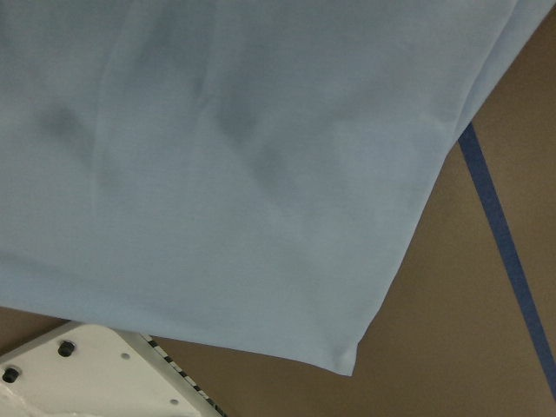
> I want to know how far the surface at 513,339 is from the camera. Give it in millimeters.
about 303 millimeters
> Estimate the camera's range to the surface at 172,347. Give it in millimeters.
about 315 millimeters
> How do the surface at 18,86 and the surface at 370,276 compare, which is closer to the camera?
the surface at 18,86
